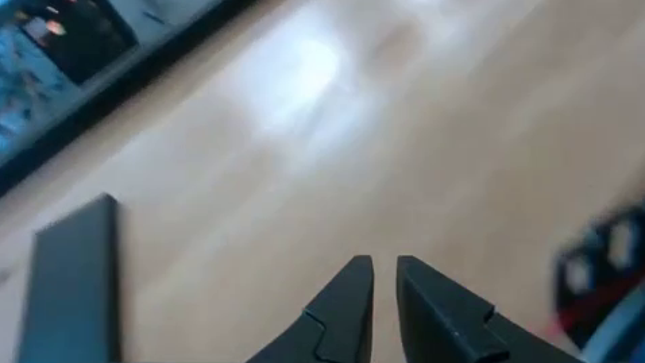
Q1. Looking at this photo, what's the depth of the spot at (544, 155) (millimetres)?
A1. About 177 millimetres

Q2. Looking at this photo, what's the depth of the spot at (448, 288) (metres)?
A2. About 0.082 metres

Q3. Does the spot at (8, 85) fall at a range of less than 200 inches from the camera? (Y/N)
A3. Y

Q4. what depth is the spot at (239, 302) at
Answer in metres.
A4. About 0.189 metres

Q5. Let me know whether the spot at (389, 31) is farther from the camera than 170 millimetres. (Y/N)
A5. Y

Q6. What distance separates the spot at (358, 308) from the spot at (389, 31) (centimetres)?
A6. About 23.8 centimetres

